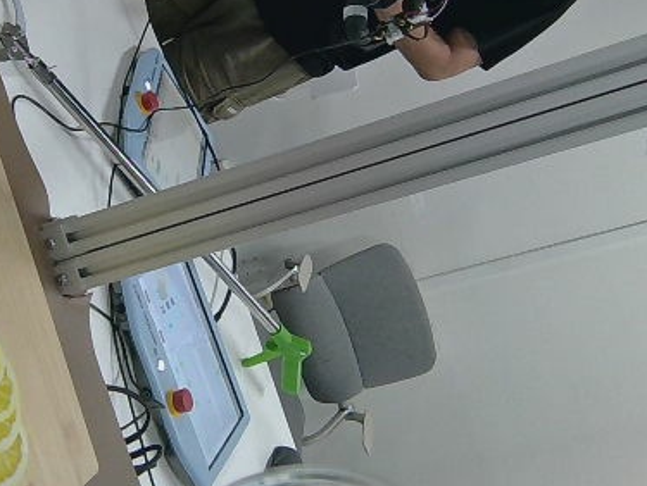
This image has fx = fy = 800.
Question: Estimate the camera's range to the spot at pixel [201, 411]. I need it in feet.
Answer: 3.5 feet.

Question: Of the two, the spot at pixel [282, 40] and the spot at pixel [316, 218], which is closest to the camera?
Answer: The spot at pixel [316, 218].

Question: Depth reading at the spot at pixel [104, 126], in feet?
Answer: 3.5 feet.

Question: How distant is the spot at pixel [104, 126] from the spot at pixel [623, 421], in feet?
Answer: 6.8 feet.

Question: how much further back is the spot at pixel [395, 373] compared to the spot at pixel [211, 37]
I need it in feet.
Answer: 3.0 feet.

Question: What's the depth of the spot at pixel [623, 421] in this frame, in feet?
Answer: 8.6 feet.

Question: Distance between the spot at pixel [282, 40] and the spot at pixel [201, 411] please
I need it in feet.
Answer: 2.8 feet.

